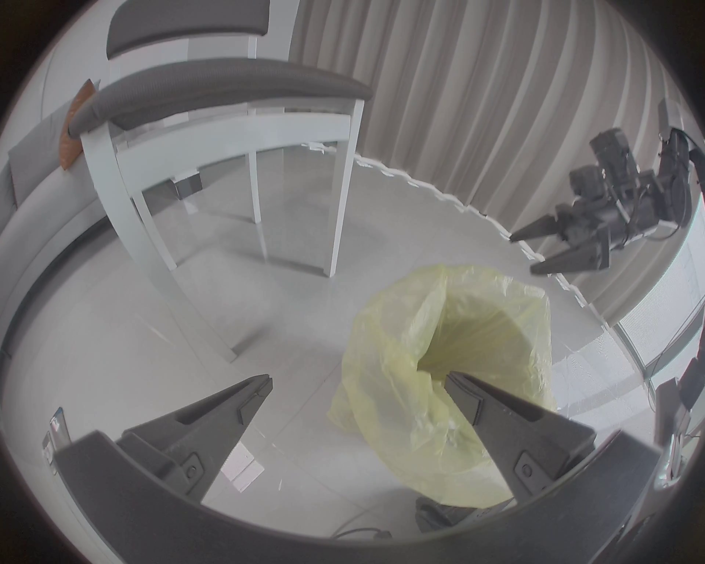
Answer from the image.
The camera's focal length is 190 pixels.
- In this photo, does pixel (x=433, y=180) lie less than 0.5 m from the point the shot was taken from?
- No
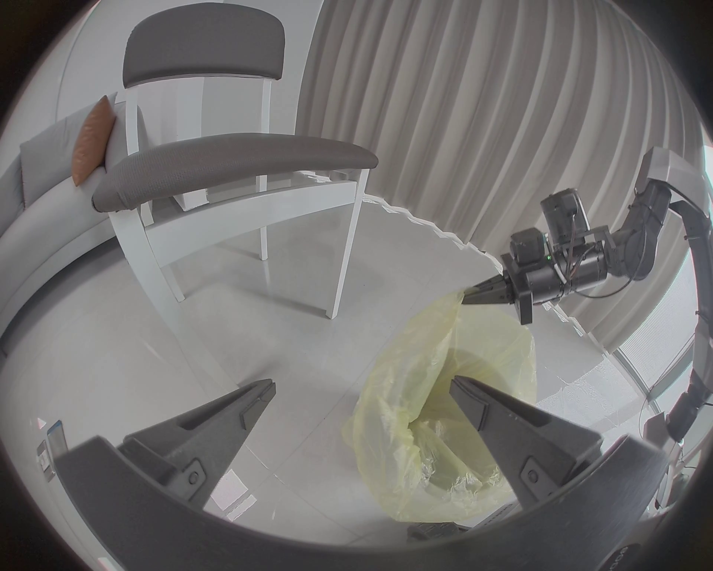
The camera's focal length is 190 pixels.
- In this photo, does pixel (x=281, y=161) lie less than 0.3 m from the point the shot was taken from?
- Yes
